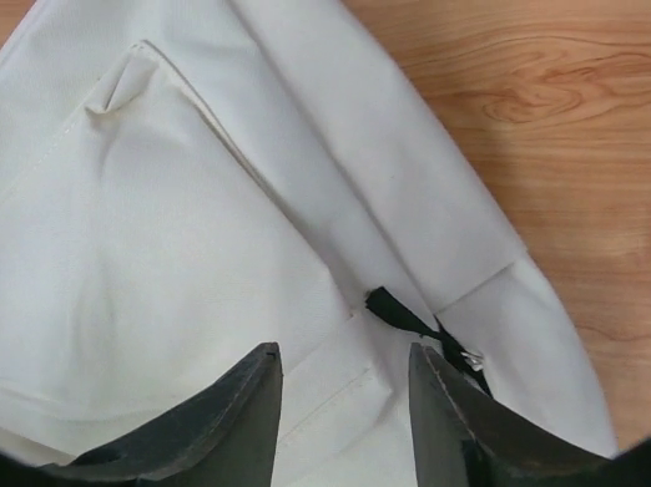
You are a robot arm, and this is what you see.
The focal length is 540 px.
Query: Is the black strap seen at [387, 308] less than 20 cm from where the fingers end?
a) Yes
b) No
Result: a)
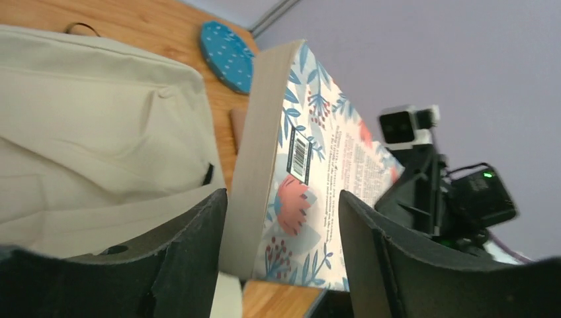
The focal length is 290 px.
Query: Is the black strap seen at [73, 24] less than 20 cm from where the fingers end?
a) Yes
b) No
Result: b)
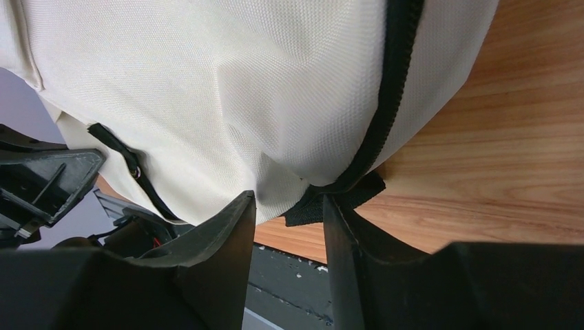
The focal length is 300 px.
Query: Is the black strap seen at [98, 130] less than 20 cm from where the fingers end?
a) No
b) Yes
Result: b)
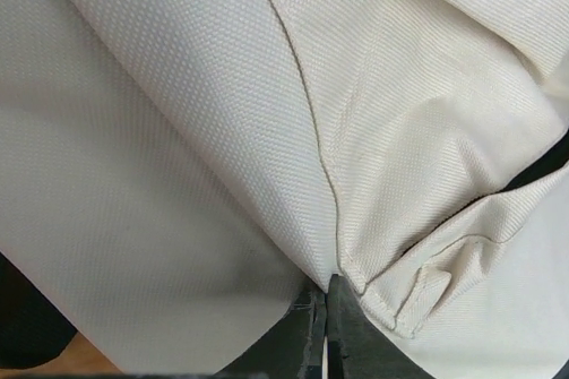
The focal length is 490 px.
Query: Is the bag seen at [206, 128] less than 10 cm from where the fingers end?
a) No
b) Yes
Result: b)
